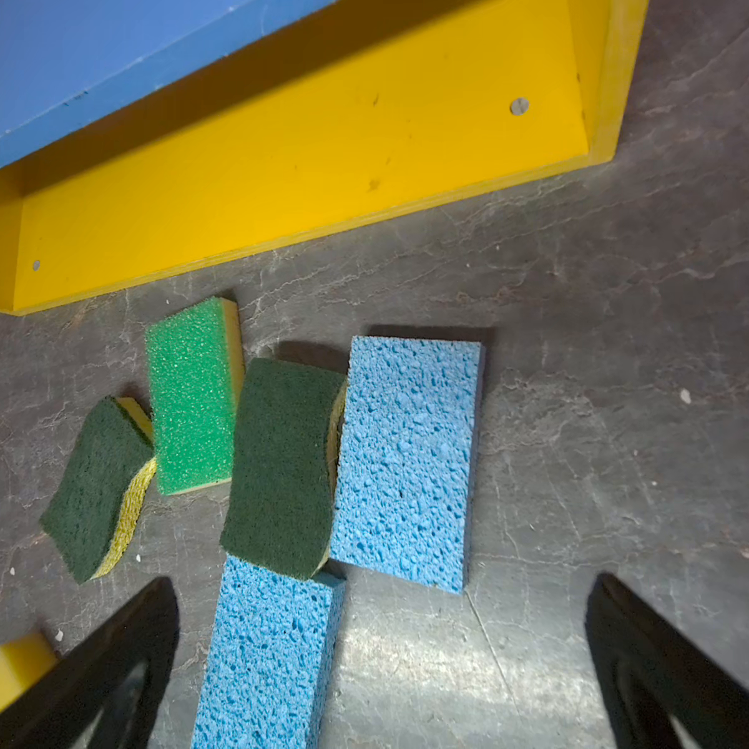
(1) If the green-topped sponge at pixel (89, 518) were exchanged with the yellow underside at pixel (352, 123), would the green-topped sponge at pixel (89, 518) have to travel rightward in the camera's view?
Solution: yes
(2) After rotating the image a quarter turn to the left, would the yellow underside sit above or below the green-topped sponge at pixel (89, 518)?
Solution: above
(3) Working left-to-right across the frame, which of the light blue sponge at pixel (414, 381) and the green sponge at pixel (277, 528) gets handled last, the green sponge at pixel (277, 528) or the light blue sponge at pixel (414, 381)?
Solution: the light blue sponge
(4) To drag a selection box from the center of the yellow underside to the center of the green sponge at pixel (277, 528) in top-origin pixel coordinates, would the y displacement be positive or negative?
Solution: positive
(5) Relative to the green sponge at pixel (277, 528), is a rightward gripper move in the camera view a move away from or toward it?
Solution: away from
